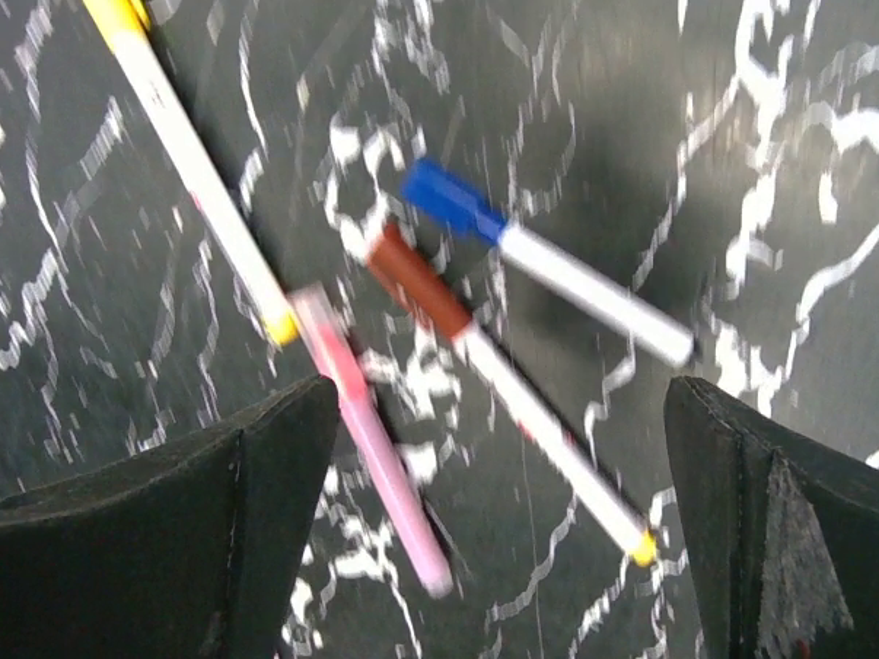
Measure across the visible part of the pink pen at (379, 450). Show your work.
Actual span: about 12.5 cm
Edges: (302, 290), (448, 592)
Apparent span = sqrt((448 - 302)^2 + (592 - 290)^2) = 335 px
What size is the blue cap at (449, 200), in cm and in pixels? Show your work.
Actual span: about 3.2 cm
Edges: (409, 175), (500, 232)
Apparent span = sqrt((500 - 409)^2 + (232 - 175)^2) = 107 px
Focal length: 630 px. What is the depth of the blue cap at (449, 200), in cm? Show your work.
Distance from the camera = focal length * actual span / apparent span = 630 * 3.2 / 107 = 18.8 cm
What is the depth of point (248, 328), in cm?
22.0
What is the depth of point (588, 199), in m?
0.192
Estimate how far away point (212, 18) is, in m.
0.190
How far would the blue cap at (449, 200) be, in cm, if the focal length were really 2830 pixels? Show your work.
Distance from the camera = focal length * actual span / apparent span = 2830 * 3.2 / 107 = 84.6 cm
